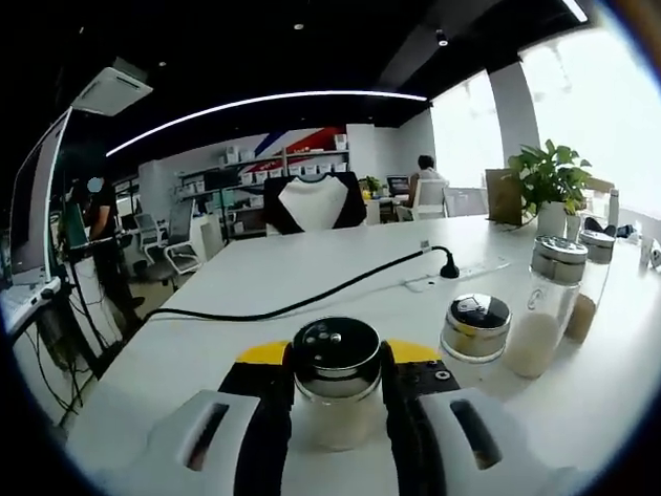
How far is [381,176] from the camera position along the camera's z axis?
4691mm

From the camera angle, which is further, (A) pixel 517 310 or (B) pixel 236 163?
(B) pixel 236 163

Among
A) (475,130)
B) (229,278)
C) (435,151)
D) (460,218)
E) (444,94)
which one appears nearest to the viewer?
(229,278)

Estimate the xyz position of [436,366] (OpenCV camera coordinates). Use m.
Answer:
(0.042, 0.047, 0.071)

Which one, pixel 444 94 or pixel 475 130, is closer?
pixel 475 130

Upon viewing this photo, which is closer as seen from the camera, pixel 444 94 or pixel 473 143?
pixel 473 143

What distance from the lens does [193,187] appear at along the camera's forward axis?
4.18m

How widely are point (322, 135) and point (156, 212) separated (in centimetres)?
419.3

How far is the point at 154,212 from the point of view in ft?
12.35

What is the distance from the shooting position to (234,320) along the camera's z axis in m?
0.28

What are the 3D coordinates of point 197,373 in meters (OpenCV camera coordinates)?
(-0.141, 0.132, 0.173)

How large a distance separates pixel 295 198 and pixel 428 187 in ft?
5.29

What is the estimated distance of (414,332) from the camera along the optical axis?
22.5 cm

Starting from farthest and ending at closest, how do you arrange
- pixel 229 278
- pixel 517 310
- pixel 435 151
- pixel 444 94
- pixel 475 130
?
pixel 435 151 > pixel 444 94 > pixel 475 130 > pixel 229 278 > pixel 517 310

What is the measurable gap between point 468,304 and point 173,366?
0.949 ft

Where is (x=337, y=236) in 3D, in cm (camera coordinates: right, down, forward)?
(2.4, -4.0, 76.5)

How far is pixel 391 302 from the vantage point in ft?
0.98

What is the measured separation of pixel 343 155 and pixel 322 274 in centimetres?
460.4

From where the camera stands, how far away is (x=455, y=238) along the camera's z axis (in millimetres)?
594

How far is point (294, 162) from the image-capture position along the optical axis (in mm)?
4484

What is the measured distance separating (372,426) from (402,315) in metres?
0.16

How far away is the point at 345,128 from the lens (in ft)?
14.66

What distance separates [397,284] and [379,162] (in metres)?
4.84
